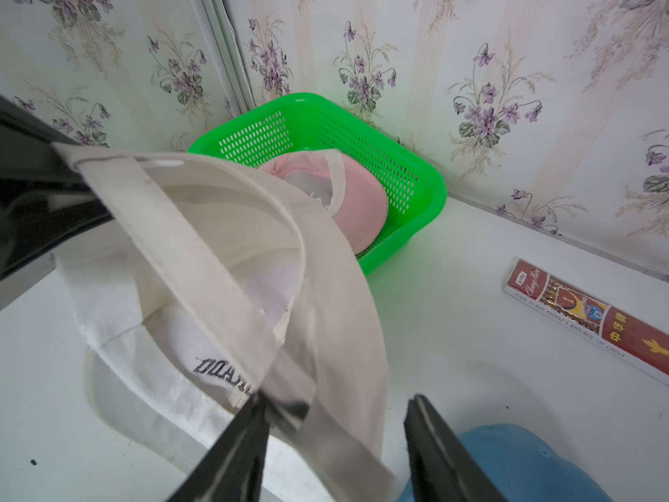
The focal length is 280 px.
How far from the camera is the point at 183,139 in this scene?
2.050 feet

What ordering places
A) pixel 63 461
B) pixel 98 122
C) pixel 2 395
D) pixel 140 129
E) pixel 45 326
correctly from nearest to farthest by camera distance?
1. pixel 63 461
2. pixel 2 395
3. pixel 45 326
4. pixel 98 122
5. pixel 140 129

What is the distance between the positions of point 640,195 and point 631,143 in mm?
70

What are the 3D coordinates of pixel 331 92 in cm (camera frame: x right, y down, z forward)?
(-0.6, -28.6, 54.3)

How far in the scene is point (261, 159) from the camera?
552 mm

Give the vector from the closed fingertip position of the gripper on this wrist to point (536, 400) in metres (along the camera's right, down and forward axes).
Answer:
(0.222, 0.104, 0.216)

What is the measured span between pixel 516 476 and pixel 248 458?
211mm

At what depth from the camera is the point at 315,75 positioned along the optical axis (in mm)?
541

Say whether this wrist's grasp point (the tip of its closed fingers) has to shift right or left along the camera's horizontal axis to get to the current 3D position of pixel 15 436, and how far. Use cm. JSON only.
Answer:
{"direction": "left", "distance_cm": 38.3}

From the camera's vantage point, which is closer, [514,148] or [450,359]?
[450,359]

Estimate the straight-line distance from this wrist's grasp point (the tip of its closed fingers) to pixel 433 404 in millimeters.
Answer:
273

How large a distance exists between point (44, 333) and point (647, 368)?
77.5 cm

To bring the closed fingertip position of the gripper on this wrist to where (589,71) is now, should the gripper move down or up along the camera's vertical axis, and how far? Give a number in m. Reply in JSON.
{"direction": "up", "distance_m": 0.241}

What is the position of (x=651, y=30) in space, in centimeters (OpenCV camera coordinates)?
(31.3, -20.3, 27.8)

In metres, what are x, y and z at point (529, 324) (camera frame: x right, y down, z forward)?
(0.246, 0.086, 0.358)

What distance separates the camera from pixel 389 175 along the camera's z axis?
1.455 feet

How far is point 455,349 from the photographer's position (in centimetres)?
34.8

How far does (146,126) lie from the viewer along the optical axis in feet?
1.82

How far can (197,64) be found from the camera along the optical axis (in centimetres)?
58.3

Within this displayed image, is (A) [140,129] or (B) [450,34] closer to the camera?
(B) [450,34]

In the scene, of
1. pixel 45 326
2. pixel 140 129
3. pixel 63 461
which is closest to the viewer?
pixel 63 461

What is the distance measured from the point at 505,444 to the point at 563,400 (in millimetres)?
149

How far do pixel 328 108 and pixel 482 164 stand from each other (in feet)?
0.90

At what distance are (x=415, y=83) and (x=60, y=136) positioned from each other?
1.497ft

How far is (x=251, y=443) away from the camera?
0.08 metres

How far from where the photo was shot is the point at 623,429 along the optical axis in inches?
11.51
